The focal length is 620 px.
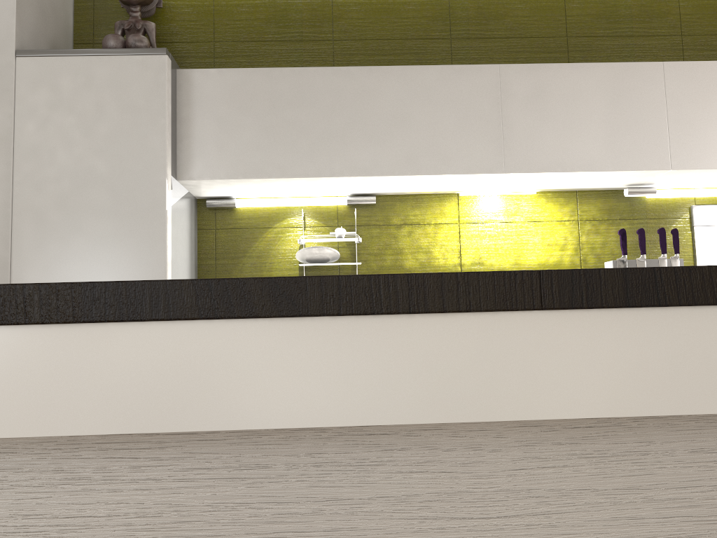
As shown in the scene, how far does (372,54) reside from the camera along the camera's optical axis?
8.98 feet

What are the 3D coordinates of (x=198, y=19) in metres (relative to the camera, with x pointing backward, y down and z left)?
(-2.73, -1.09, 0.70)

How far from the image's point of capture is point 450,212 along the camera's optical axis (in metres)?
2.68

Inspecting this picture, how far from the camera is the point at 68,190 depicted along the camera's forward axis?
2171 millimetres

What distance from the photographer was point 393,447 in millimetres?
999

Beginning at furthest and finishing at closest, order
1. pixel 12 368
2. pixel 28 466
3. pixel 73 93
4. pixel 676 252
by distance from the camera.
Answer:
pixel 676 252
pixel 73 93
pixel 28 466
pixel 12 368

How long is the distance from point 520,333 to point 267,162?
5.54 ft

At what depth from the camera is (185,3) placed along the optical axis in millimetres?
2731

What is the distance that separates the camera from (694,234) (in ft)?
8.82

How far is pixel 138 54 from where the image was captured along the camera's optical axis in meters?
2.22

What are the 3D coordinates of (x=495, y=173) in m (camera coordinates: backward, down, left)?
(-2.36, -0.36, -0.52)

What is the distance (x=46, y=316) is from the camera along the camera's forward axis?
80cm

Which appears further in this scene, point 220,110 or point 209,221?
point 209,221

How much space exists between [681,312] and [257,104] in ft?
6.11

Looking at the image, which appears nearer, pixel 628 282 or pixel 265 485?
pixel 628 282

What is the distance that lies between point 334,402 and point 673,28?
2759 mm

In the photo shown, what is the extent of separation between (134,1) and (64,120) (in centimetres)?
66

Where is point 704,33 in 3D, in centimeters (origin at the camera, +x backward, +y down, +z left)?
(-279, -106, -155)

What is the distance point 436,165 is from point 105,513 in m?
1.73

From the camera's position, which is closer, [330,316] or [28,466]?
[330,316]

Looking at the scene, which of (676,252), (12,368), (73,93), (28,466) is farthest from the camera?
(676,252)

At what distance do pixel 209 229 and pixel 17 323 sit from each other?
188 cm

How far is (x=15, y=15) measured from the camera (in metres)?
2.22
